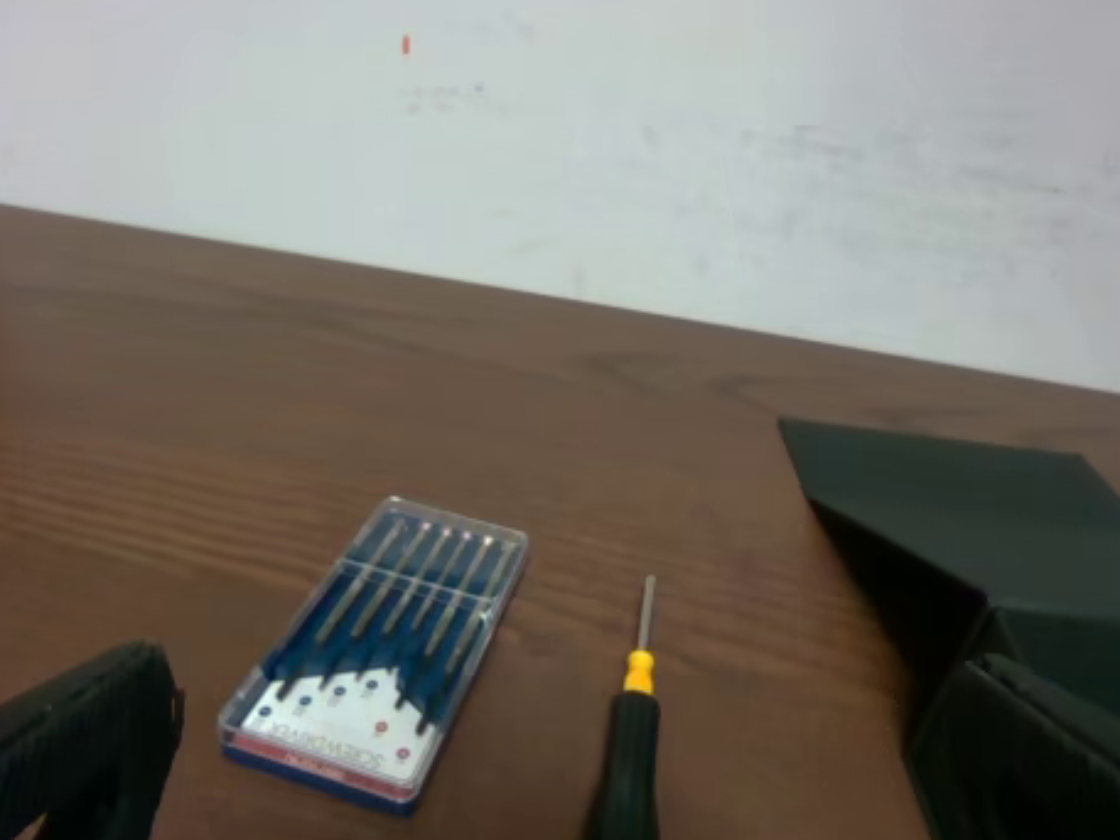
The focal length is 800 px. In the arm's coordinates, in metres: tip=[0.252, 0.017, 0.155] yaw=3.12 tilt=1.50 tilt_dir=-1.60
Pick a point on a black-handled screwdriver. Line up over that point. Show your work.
Black-handled screwdriver: at (630, 804)
Where the gripper would land: below the image
Error right in the image ≈ 0.040 m
Error up in the image ≈ 0.090 m
Image right, in the arm's axes = (cos(yaw), sin(yaw)) = (cos(3.12), sin(3.12)) = (-1.000, 0.022)
Image up, in the arm's axes = (-sin(yaw), cos(yaw)) = (-0.022, -1.000)
Move = error right × image right + error up × image up = 0.040 × (-1.000, 0.022) + 0.090 × (-0.022, -1.000) = (-0.042, -0.089) m
New position = tip + move = (0.252, 0.017) + (-0.042, -0.089) = (0.210, -0.072) m
Length of the move = √((-0.042)² + (-0.089)²) = 0.098 m
Lined up before the move (within 0.02 m)? 0.098 ≥ 0.02, so no
